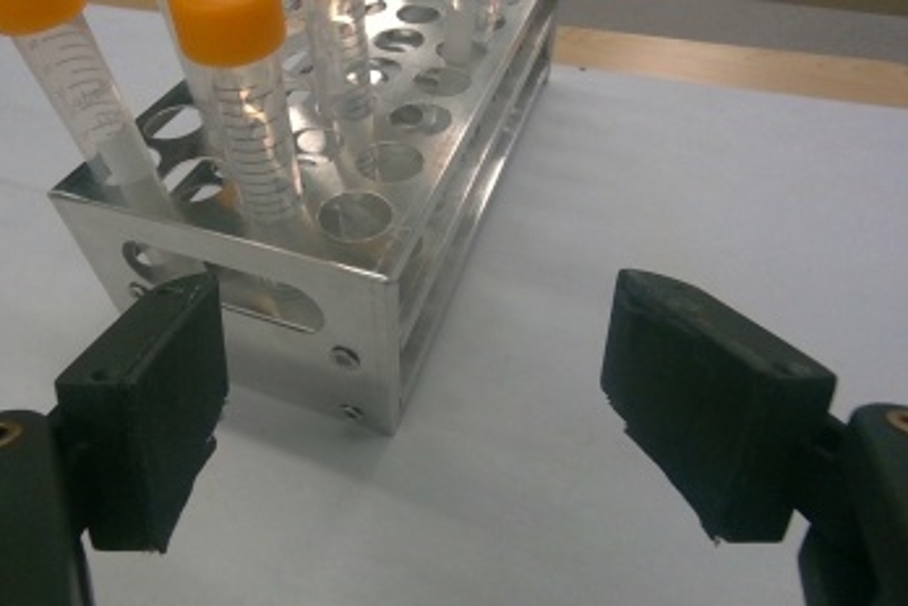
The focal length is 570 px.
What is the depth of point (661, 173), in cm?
26.4
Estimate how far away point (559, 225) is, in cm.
24.3
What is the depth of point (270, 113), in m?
0.12
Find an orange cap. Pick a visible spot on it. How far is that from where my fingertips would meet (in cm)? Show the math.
Where the fingertips would meet: at (419, 357), depth ≈ 11.2 cm
Orange cap: at (230, 32), depth ≈ 10.3 cm
Forward = object depth - fingertip depth = 10.3 - 11.2 = -0.9 cm
Right of the fingertips ≈ -3.5 cm
Down from the fingertips ≈ -6.0 cm
Distance = sqrt(forward^2 + right^2 + down^2) = sqrt((-0.9)^2 + (-3.5)^2 + (-6.0)^2) = 7.0 cm
